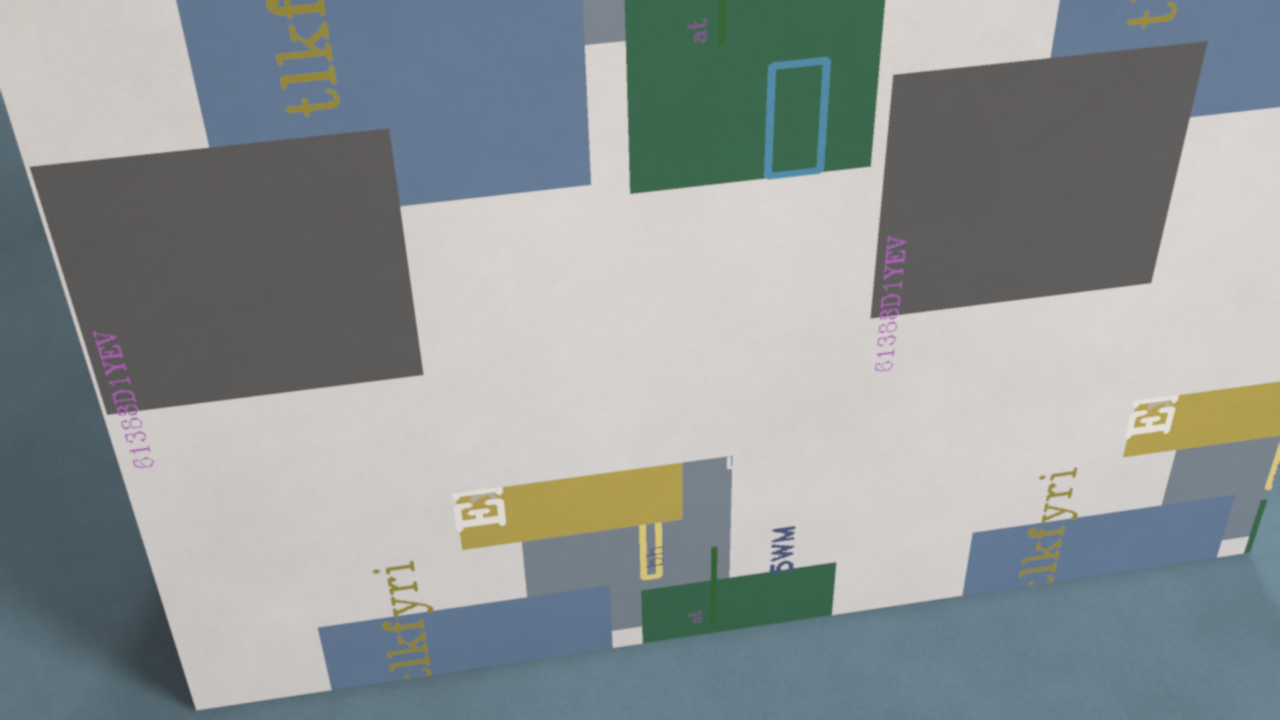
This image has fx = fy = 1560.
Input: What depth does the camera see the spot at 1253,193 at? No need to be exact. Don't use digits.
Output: two hundred fifty-seven millimetres
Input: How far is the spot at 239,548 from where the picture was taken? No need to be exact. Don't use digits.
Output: two hundred sixty-seven millimetres
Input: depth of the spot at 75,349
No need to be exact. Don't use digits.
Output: three hundred seventy-seven millimetres
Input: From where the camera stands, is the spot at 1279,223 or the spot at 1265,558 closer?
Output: the spot at 1279,223
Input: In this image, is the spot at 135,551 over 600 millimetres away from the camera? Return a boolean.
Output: false
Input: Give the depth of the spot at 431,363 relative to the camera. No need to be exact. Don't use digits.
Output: two hundred fifty millimetres
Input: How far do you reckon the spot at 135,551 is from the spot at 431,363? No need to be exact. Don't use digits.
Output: one hundred ten millimetres
